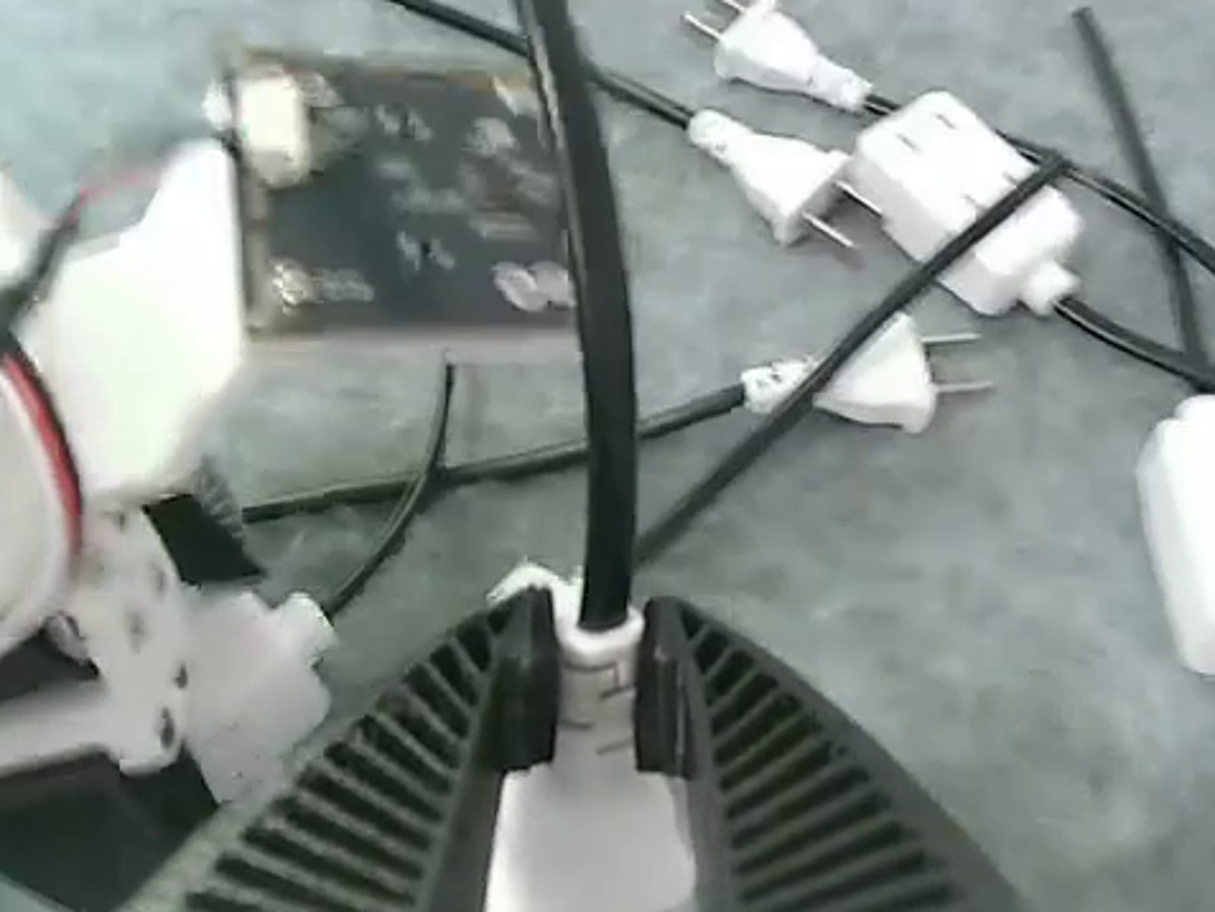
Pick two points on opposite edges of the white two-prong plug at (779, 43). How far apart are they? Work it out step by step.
Physical size ≈ 1.9 cm
Opposite edges: (768, 88), (786, 16)
Size in the image = √((786 - 768)² + (88 - 16)²) = 74 px
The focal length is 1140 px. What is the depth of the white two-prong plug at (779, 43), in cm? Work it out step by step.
Depth = focal length × physical size / size in the image = 1140 × 1.9 / 74 = 29.3 cm
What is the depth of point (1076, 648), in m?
0.227
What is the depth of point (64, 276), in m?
0.128
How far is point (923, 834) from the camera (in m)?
0.091
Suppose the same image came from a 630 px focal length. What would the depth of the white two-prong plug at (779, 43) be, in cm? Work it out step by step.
Depth = focal length × physical size / size in the image = 630 × 1.9 / 74 = 16.2 cm
